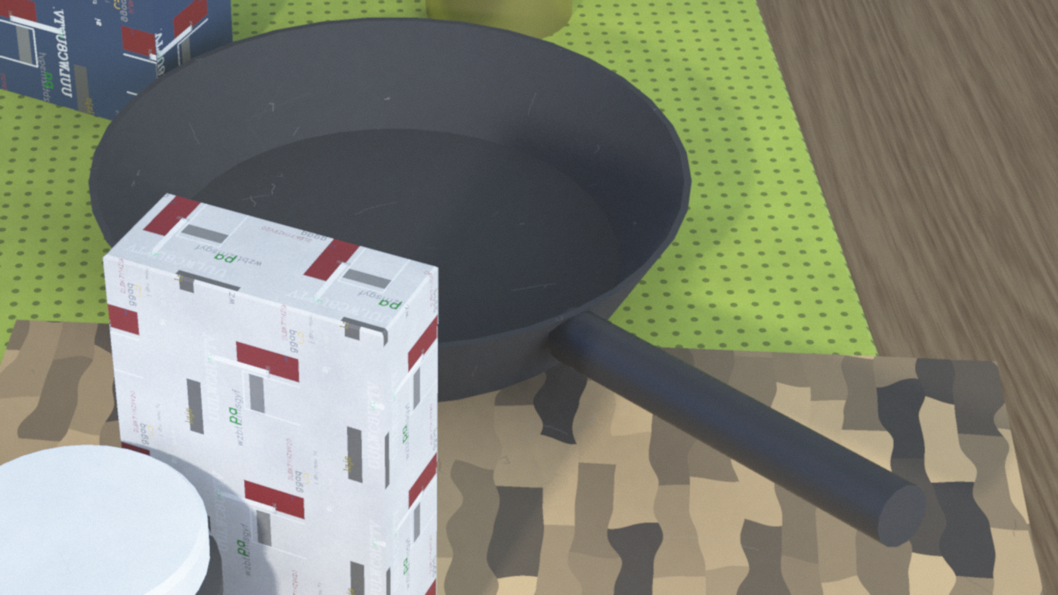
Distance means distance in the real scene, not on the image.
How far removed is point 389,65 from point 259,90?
5.9 centimetres

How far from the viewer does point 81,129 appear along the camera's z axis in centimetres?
105.2

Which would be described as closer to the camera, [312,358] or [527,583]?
[312,358]

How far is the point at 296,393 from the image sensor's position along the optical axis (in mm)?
693

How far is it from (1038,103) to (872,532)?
1720 millimetres

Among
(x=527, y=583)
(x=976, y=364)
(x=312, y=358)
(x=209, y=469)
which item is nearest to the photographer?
(x=312, y=358)

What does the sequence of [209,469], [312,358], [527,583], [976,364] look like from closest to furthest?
1. [312,358]
2. [209,469]
3. [527,583]
4. [976,364]

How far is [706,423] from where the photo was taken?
0.82 m

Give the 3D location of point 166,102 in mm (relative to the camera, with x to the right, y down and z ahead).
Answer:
(-152, -82, 1001)

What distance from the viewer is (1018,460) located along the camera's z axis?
195.7 cm

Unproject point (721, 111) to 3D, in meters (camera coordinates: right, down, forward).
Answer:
(0.087, -0.084, 1.079)

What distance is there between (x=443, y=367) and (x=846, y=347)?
6.68 inches

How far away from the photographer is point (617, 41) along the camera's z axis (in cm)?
112.7

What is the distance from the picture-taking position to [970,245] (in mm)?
2204

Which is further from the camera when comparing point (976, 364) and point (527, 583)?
point (976, 364)

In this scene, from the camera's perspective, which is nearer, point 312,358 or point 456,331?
point 312,358

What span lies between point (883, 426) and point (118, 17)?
0.37 m

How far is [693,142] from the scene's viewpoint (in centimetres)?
105.7

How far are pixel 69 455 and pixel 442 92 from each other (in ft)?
1.22

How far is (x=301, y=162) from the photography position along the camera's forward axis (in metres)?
1.03

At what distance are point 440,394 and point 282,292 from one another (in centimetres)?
22.3

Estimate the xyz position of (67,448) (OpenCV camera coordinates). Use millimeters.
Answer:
(-140, 46, 723)

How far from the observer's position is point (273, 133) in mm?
1036
